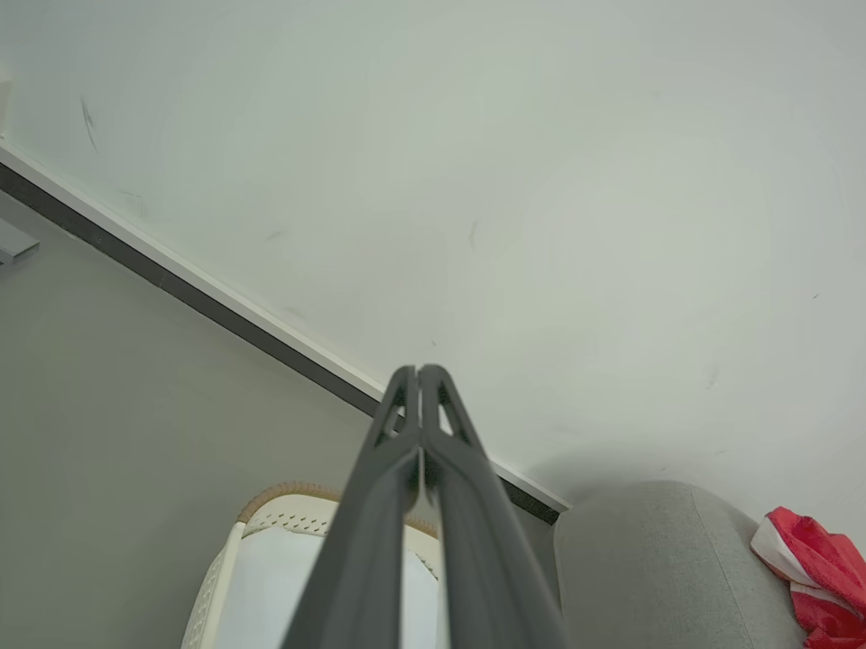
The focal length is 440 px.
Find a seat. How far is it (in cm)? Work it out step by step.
Position in the image: (644, 558)
Opposite edges: (556, 565), (763, 565)
Size in the image = 763 - 556 = 207 px
Actual size ≈ 27.2 cm
Depth = focal length * actual size / size in the image = 440 * 27.2 / 207 = 57.8 cm
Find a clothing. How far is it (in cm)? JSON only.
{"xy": [823, 578], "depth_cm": 49.2}
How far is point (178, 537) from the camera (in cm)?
49.4
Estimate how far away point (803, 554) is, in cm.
51.6
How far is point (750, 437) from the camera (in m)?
0.738
